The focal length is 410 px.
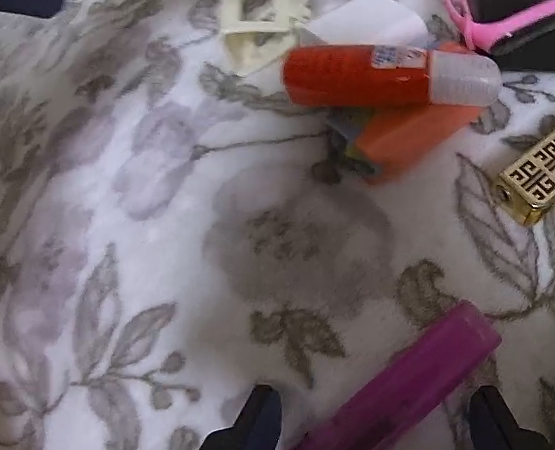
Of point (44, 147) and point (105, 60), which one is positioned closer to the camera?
point (44, 147)

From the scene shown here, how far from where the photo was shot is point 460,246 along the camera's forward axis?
13.5 centimetres

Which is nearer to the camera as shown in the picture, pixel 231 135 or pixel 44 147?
pixel 231 135

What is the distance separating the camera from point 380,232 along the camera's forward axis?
14.5 centimetres

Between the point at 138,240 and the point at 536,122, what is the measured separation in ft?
0.59

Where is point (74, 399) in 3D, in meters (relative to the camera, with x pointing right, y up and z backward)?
(-0.091, -0.068, -0.149)

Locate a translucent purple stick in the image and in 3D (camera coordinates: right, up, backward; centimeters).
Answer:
(388,410), at (3.1, -5.5, -10.9)

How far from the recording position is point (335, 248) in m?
0.15

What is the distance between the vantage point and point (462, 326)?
0.372ft

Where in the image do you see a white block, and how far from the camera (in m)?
(371, 18), 0.163 m

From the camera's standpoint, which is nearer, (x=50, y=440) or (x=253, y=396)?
(x=253, y=396)

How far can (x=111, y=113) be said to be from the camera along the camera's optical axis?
0.720ft

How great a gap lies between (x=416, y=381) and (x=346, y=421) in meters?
0.03

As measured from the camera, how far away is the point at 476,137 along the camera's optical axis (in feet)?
0.50

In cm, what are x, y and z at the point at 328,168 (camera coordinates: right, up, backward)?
(2.0, 2.3, -16.3)

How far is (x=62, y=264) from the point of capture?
0.18 m

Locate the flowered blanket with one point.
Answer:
(98, 217)

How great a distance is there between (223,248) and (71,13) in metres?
0.33

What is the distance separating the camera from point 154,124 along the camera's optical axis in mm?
203

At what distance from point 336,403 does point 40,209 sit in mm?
187

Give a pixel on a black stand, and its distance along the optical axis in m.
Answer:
(531, 31), 0.127 m

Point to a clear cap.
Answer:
(465,80)
